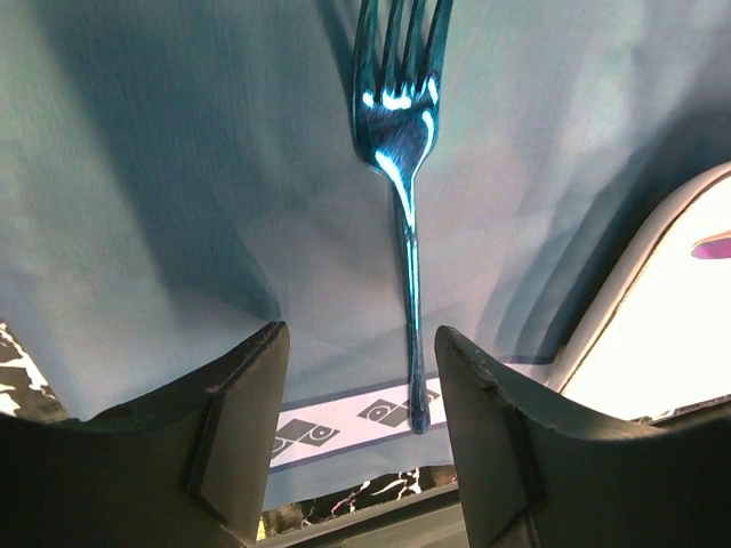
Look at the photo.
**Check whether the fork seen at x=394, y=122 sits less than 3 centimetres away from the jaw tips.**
nope

